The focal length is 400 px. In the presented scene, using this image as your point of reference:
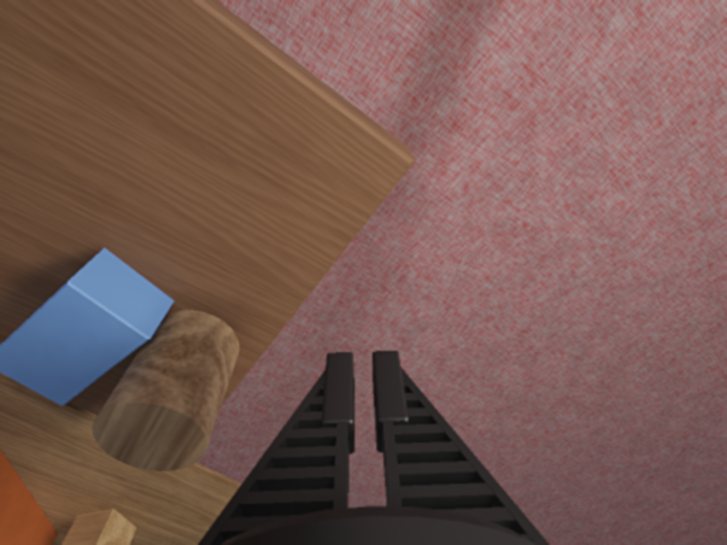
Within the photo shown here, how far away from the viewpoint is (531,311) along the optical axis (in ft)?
3.54

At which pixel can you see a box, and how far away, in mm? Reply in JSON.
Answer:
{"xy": [84, 329], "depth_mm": 180}

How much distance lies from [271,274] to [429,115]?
700 mm

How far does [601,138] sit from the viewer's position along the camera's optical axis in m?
0.84

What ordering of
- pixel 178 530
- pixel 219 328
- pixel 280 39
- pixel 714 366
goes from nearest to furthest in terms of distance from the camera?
1. pixel 219 328
2. pixel 178 530
3. pixel 280 39
4. pixel 714 366

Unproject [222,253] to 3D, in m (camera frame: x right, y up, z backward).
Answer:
(-0.070, 0.010, -0.197)

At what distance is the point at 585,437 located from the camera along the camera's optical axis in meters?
1.38

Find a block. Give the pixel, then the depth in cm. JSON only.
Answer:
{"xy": [100, 530], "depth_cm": 29.8}

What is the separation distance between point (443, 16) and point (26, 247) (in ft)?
2.47

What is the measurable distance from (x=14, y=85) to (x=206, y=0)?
83 mm

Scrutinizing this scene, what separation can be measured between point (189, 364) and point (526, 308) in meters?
1.03

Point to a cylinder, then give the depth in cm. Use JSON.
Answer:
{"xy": [169, 393], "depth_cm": 16.9}

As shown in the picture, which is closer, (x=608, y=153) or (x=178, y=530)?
(x=178, y=530)

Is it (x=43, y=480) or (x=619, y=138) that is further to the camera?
(x=619, y=138)

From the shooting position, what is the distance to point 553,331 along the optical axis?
1.12 metres

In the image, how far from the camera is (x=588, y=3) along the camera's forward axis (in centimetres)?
70.9

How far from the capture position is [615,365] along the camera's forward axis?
3.931 ft

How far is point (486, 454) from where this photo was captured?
1.42 meters

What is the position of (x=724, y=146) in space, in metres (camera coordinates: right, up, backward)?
(0.778, 0.271, -0.855)

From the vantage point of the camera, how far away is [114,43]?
0.487ft
